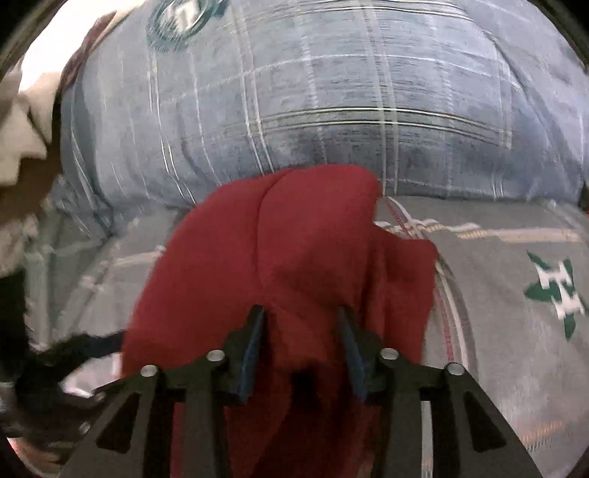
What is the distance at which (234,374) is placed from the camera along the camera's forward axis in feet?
0.224

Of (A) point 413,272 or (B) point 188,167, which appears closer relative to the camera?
(A) point 413,272

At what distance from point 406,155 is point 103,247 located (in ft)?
1.932

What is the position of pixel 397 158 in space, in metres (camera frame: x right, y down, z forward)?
(0.124, -0.099, 0.248)

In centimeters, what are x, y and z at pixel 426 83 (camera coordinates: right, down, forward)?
(15.0, -18.2, 18.8)

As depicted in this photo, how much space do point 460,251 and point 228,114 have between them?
1.004ft

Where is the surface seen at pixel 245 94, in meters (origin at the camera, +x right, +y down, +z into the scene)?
(-0.062, -0.185, 0.248)

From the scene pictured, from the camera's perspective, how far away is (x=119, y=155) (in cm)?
32.2

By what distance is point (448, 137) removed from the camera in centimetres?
21.1

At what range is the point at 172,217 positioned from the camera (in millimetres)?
322

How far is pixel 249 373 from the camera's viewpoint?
0.075 metres

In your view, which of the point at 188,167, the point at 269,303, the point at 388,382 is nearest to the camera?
the point at 388,382

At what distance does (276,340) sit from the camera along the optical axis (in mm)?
104

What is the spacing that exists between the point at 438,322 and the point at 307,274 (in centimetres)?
10.2

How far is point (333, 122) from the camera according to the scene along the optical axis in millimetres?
245

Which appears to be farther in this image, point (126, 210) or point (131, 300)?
point (126, 210)

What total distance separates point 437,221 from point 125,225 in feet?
1.818

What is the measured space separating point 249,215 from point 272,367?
10.3 cm

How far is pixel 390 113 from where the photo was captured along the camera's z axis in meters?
0.221

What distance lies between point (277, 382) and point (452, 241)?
0.185 meters

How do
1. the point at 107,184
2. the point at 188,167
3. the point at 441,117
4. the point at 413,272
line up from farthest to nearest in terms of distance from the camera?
the point at 107,184, the point at 188,167, the point at 441,117, the point at 413,272

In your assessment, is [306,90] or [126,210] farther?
[126,210]

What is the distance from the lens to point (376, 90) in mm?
213
